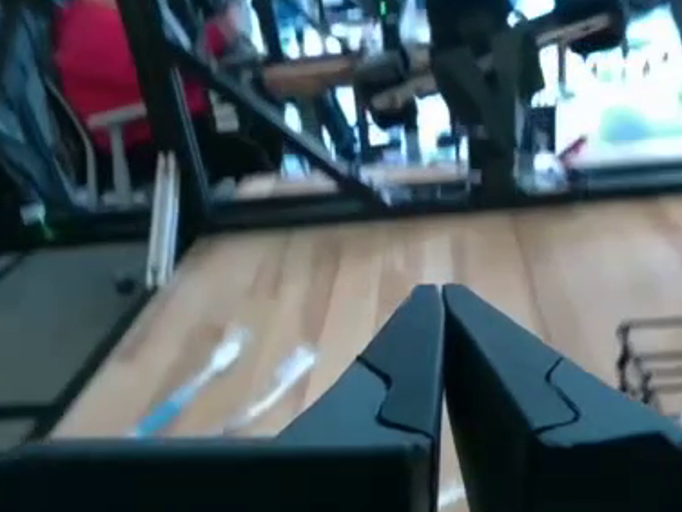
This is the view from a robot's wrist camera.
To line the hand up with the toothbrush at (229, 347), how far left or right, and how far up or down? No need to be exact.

left by 150 millimetres and down by 224 millimetres

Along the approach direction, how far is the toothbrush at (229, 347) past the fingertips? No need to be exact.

327 millimetres

